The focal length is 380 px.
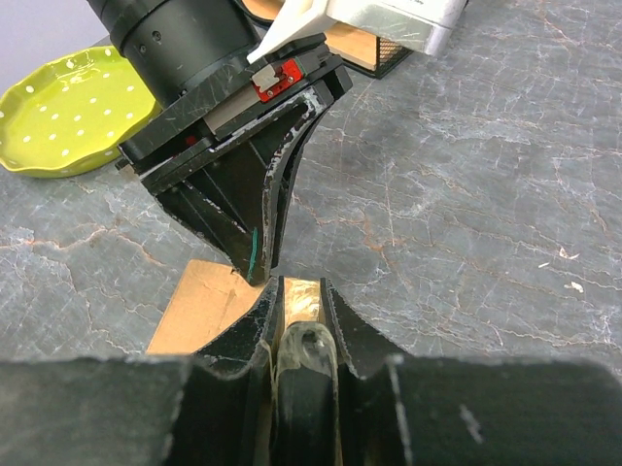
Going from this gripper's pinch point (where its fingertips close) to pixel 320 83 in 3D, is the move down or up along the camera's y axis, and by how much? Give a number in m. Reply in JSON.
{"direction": "up", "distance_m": 0.082}

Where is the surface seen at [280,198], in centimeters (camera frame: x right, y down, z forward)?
(-1.6, -1.9, 20.8)

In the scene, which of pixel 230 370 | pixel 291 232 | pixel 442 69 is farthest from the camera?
pixel 442 69

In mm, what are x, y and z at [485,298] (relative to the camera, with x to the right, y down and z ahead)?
(119, 44, 255)

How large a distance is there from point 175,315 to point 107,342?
0.09 meters

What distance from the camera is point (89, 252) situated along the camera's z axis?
321mm

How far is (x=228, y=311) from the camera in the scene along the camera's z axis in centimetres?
22.5

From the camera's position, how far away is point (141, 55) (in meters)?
0.16

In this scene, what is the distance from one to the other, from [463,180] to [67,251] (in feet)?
1.11

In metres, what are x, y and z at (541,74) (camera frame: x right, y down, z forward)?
(0.222, -0.153, 0.359)

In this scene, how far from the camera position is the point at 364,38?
0.40m

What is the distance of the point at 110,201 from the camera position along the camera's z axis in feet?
1.14

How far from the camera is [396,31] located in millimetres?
126

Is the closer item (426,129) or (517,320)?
(517,320)

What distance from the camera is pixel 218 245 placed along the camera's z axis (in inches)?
8.36

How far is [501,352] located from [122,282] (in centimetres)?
27.8

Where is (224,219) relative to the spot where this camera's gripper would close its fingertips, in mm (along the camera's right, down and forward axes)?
(-43, -28, 51)

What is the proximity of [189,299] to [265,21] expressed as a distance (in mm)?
368

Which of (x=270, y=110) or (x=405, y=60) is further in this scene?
(x=405, y=60)

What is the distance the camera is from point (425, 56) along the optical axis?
39.5 cm

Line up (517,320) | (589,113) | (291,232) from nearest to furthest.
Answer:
(517,320), (291,232), (589,113)

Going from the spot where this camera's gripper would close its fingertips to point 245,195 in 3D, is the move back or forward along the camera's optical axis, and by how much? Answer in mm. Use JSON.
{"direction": "forward", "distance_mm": 40}

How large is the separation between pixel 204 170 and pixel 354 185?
162 millimetres

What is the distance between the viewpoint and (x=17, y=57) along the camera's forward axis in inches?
19.84

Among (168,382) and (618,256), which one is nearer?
(168,382)

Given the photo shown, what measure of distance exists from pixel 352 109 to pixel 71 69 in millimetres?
344

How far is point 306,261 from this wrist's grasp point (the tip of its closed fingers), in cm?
13.9
